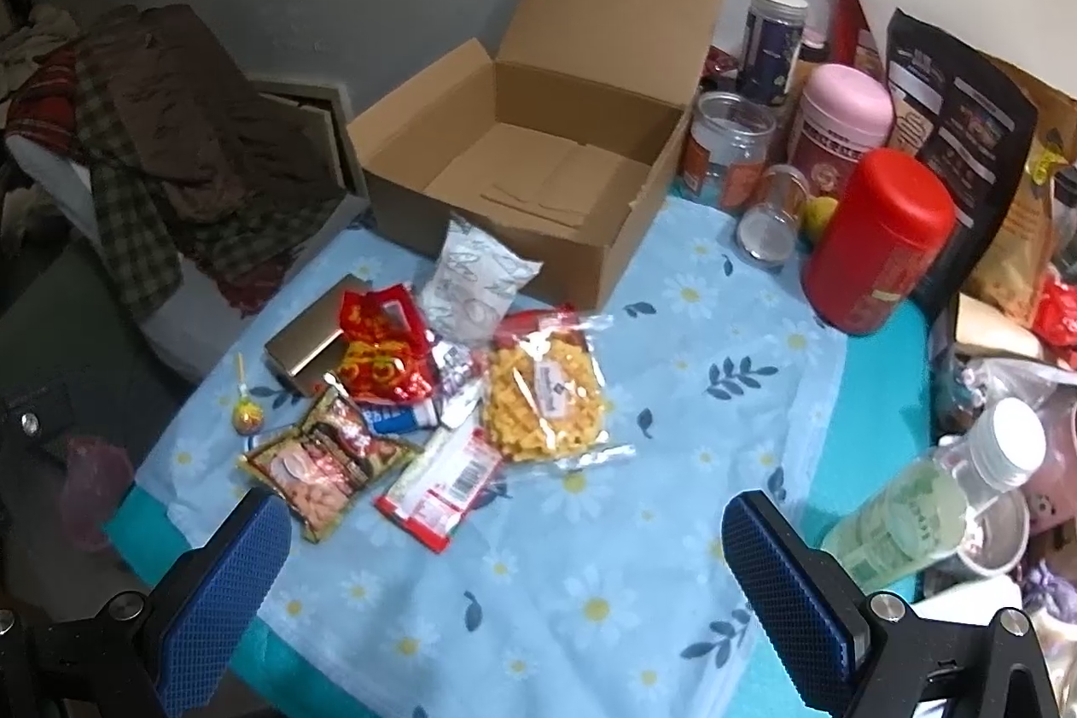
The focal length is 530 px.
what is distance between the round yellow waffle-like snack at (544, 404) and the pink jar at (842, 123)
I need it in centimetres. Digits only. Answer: 39.7
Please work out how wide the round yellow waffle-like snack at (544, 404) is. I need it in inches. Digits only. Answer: 3.1
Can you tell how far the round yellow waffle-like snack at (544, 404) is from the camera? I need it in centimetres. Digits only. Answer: 34.4
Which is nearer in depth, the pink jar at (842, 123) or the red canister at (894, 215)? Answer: red canister
